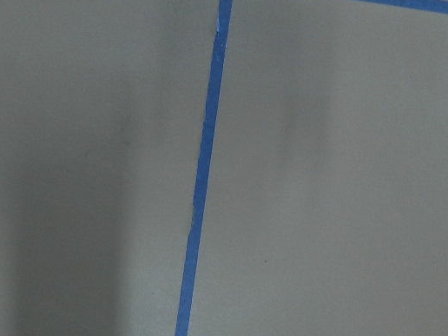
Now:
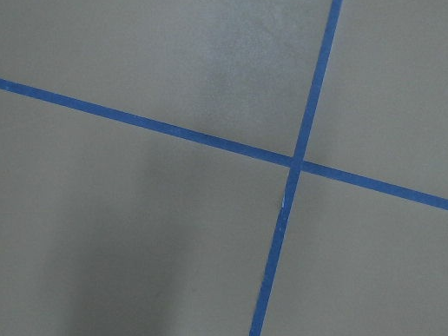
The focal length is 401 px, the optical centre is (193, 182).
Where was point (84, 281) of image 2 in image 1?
[0, 151]
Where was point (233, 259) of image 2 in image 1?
[166, 101]
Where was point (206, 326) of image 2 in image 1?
[146, 180]
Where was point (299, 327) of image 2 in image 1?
[250, 167]
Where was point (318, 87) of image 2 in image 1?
out of view
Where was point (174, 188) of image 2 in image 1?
[85, 26]
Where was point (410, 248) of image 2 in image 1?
[370, 61]
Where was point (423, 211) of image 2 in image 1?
[384, 14]
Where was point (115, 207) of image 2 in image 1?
[17, 59]
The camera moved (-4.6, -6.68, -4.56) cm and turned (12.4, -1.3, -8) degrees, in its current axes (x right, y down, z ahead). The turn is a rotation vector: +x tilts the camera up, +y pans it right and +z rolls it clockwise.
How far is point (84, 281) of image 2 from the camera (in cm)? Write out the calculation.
In image 1: (0, 151)
Lens distortion: small
Without the rotation = (0, 151) rotated by (-12.4, 1.3, 8) degrees = (11, 212)
Shift in x = 11 - 84 = -73 px
Pixels from centre = 11 - 193 = -182 px
Depth = (focal length × move right - pixels from centre × move ahead) / shift = (401 × (-4.6) - (-182) × (-4.56)) / (-73) = (-1844.6 - 829.92) / (-73) = -2674.52 / (-73) = 36.6 cm
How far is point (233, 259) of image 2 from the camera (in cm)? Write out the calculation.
In image 1: (166, 101)
Lens distortion: small
Without the rotation = (166, 101) rotated by (-12.4, 1.3, 8) degrees = (181, 186)
Shift in y = 186 - 259 = -73 px
Pixels from centre = 186 - 182 = 4 px
Depth = (focal length × move down - pixels from centre × move ahead) / shift = (401 × (-6.68) - 4 × (-4.56)) / (-73) = (-2678.68 - (-18.24)) / (-73) = -2660.44 / (-73) = 36.4 cm
